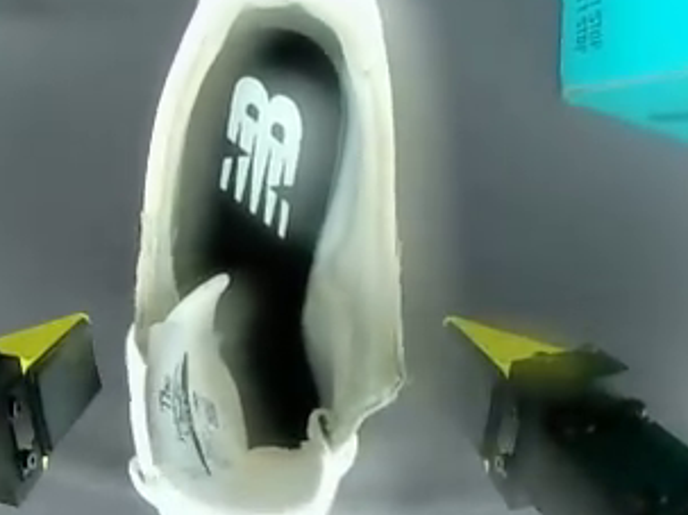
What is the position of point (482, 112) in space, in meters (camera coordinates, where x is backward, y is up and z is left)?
(-0.231, 0.071, -0.072)

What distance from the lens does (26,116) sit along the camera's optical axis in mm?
192

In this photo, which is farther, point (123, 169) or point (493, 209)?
point (493, 209)

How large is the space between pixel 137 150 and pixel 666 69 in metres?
0.241

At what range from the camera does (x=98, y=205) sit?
0.209 metres

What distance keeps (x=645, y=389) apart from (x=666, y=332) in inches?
1.75

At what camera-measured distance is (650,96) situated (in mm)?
188

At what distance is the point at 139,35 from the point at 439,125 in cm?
15.4

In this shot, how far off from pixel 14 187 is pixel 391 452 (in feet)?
0.831

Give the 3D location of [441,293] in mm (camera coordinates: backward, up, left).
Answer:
(-249, -20, -51)

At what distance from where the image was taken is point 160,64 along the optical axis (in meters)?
0.199

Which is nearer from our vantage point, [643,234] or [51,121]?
[51,121]

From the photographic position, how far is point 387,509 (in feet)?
0.919

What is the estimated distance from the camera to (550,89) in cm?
23.5

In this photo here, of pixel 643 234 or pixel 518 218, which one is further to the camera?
pixel 643 234

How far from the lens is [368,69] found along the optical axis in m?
0.128

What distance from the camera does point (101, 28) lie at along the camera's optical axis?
189mm
